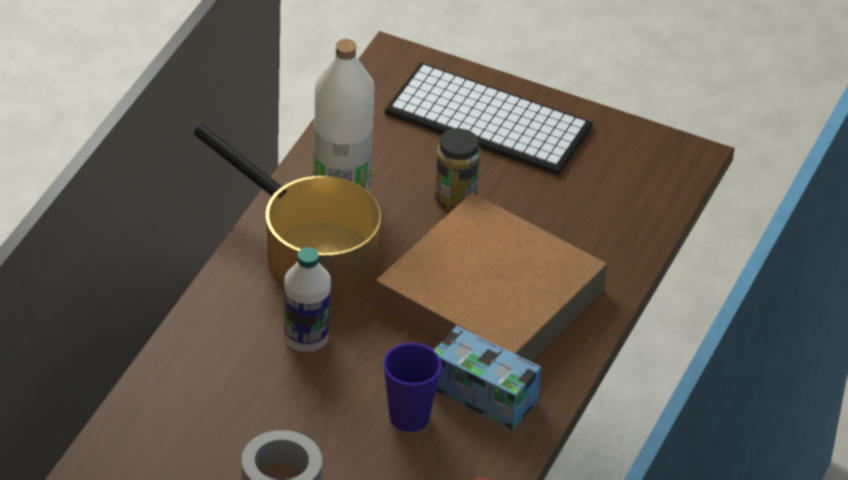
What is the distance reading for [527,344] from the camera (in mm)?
4735

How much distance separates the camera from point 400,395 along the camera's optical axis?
4.61 meters

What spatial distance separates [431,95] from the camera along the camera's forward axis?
5.17m

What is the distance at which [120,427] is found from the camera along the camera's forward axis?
4648 mm

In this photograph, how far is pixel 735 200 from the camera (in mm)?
5962

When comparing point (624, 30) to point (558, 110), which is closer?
point (558, 110)

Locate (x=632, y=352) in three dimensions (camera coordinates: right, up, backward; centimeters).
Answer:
(36.1, -19.5, -567.0)

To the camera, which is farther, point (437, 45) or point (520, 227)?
point (437, 45)

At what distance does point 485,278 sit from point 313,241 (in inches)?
11.29

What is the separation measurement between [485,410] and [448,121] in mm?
621

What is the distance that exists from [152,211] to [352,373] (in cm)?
56.5

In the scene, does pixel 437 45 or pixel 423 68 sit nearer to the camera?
pixel 423 68

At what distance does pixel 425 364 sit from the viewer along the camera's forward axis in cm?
465.1

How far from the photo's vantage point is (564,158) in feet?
16.66

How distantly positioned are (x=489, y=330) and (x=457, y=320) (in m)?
0.05

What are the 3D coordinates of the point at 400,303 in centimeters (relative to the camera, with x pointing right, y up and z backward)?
(-3.4, -9.3, -480.3)

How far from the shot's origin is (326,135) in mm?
4868
